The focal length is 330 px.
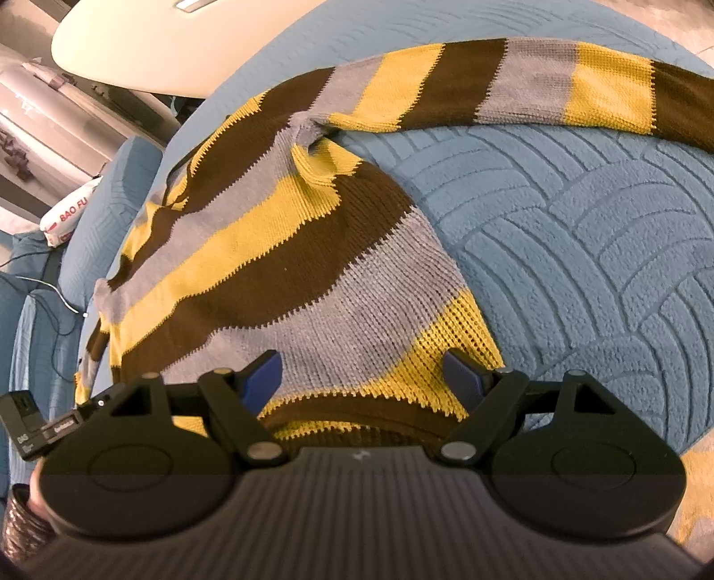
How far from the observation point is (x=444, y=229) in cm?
18.6

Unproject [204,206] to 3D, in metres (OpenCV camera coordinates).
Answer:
(-0.167, -0.080, 0.317)

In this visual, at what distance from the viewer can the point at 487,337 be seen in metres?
0.141

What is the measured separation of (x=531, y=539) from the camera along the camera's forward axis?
3.3 cm

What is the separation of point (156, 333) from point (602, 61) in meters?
0.451

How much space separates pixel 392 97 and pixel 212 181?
0.678ft

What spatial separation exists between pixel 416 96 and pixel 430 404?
21.7 cm

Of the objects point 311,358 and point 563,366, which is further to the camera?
point 311,358

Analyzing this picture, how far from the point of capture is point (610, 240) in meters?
0.128

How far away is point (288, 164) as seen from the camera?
259mm

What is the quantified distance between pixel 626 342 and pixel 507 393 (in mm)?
83

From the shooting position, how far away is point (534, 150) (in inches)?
6.75

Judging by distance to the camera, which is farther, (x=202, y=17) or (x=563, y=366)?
(x=202, y=17)

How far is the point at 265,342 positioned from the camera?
0.202 m

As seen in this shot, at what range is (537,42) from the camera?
17.8cm

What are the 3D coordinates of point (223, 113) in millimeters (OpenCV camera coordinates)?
(-247, -299, 501)

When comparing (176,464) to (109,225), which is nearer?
(176,464)

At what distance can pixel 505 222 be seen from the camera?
0.544 ft

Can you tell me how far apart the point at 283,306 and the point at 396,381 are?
0.094 m

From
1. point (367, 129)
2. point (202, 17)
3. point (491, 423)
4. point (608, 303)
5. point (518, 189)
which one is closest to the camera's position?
point (491, 423)

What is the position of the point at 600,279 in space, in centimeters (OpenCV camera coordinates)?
(11.0, -0.1, 12.6)

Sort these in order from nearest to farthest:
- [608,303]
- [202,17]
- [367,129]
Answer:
1. [608,303]
2. [367,129]
3. [202,17]

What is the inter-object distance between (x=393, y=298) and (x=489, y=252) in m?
0.056
